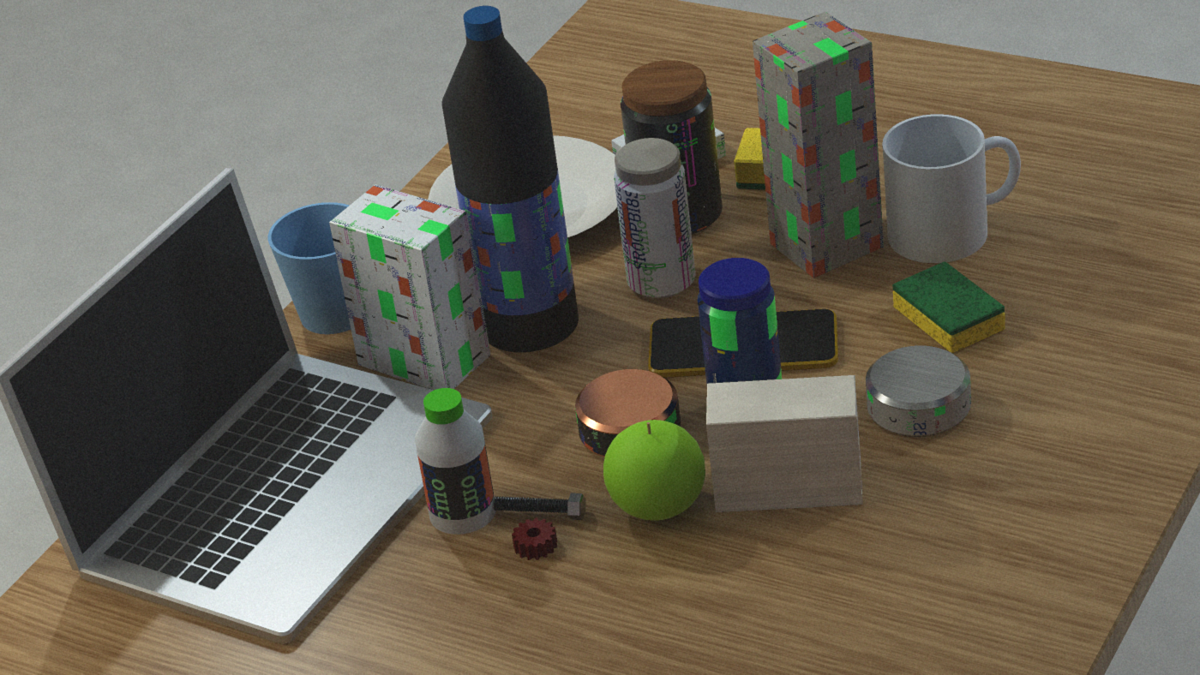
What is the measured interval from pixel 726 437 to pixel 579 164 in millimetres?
534

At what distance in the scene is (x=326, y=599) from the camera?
2.111m

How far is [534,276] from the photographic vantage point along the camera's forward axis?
2309 mm

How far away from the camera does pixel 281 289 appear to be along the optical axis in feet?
11.742

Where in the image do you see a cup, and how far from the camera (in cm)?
[311, 265], 235.0 cm

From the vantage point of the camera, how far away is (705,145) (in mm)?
2424

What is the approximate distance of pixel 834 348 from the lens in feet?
7.532

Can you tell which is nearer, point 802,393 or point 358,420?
point 802,393

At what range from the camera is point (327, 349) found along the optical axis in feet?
7.842

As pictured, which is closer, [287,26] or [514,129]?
[514,129]

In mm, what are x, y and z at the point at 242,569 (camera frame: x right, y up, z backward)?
(-283, -183, -2141)

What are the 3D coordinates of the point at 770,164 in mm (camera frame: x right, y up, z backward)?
(150, 152, -2383)

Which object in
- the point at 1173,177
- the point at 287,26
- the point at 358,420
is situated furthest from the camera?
the point at 287,26

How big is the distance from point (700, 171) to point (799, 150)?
0.137m

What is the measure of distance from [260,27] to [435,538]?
6.997 feet

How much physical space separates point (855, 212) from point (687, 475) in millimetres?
380

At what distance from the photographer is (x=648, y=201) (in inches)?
91.70

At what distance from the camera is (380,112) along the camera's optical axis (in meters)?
3.918
